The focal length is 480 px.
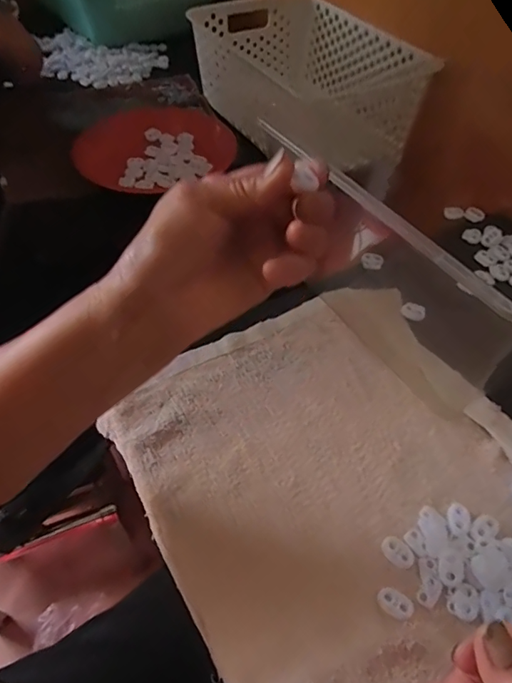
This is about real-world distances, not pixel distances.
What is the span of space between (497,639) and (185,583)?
19.0 centimetres

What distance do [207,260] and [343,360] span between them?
0.199 m

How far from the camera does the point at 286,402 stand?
388mm

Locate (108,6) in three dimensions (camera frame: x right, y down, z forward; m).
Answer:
(-0.242, -0.548, 0.810)

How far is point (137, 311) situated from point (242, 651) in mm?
214

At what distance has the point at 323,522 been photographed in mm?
326

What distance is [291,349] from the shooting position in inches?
16.82

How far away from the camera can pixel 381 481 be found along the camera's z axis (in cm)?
34.7

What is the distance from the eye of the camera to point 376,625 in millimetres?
281

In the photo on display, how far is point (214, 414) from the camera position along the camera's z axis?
0.382 meters

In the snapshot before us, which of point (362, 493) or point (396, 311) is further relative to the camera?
point (396, 311)

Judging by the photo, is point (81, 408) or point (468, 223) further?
point (468, 223)

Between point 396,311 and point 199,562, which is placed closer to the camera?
point 199,562

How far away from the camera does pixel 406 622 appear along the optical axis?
281 mm

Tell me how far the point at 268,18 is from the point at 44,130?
0.365 metres

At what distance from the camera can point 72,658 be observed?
1.281 feet

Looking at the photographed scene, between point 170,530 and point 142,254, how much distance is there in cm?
19.2

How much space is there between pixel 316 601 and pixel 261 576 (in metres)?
0.039

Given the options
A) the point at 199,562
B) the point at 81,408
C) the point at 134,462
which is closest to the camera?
the point at 81,408

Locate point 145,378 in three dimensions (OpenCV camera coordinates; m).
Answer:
(-0.066, 0.022, 0.284)

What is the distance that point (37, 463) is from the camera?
297 mm

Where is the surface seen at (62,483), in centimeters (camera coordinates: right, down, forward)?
(-30.0, 22.0, 72.8)

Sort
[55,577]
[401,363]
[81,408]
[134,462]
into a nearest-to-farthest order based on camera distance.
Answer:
[81,408]
[134,462]
[401,363]
[55,577]
